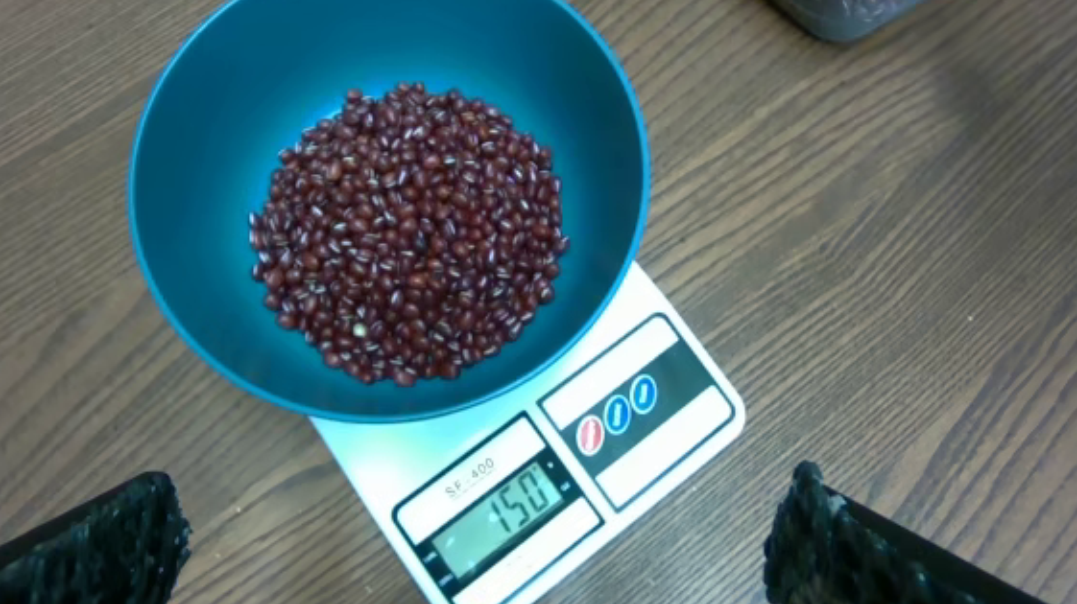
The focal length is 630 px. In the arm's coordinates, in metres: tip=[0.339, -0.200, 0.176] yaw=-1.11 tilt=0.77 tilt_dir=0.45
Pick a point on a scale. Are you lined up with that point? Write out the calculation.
Scale: pixel (505, 486)
Where the gripper would land if lowered vertically: (482, 499)
Gap right in the picture ≈ 0.009 m
Gap up in the picture ≈ 0.005 m
Picture right, in the arm's axes = (cos(yaw), sin(yaw)) = (cos(-1.11), sin(-1.11)) = (0.445, -0.896)
Picture up, in the arm's axes = (-sin(yaw), cos(yaw)) = (0.896, 0.445)
Move = gap right × picture right + gap up × picture up = 0.009 × (0.445, -0.896) + 0.005 × (0.896, 0.445) = (0.008, -0.006) m
Target = tip + move = (0.339, -0.200) + (0.008, -0.006) = (0.347, -0.206) m
Distance to move = √(0.008² + (-0.006)²) = 0.010 m
Lined up (within 0.02 m)? 0.010 < 0.02, so yes
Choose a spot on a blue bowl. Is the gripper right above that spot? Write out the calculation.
Blue bowl: pixel (367, 20)
Where the gripper would land if lowered vertically: (482, 499)
Gap right in the picture ≈ -0.047 m
Gap up in the picture ≈ 0.180 m
Picture right, in the arm's axes = (cos(yaw), sin(yaw)) = (cos(-1.11), sin(-1.11)) = (0.445, -0.896)
Picture up, in the arm's axes = (-sin(yaw), cos(yaw)) = (0.896, 0.445)
Move = gap right × picture right + gap up × picture up = -0.047 × (0.445, -0.896) + 0.180 × (0.896, 0.445) = (0.140, 0.122) m
Target = tip + move = (0.339, -0.200) + (0.140, 0.122) = (0.479, -0.078) m
Distance to move = √(0.140² + 0.122²) = 0.186 m
Lined up (within 0.02 m)? 0.186 ≥ 0.02, so no
